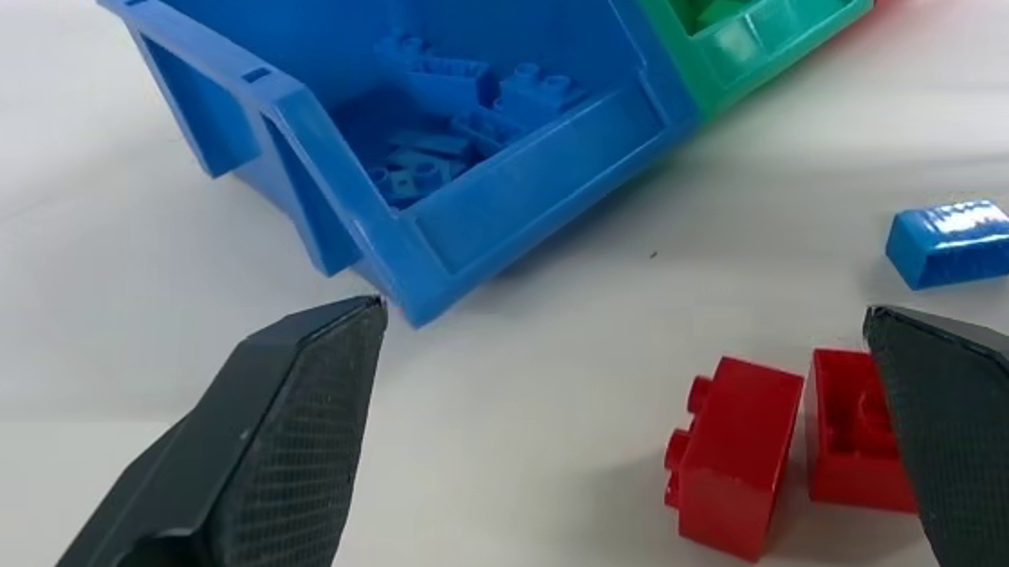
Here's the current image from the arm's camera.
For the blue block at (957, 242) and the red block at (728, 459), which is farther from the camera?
the blue block
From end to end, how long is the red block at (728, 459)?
~43 millimeters
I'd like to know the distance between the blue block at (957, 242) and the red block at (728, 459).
~116 millimeters
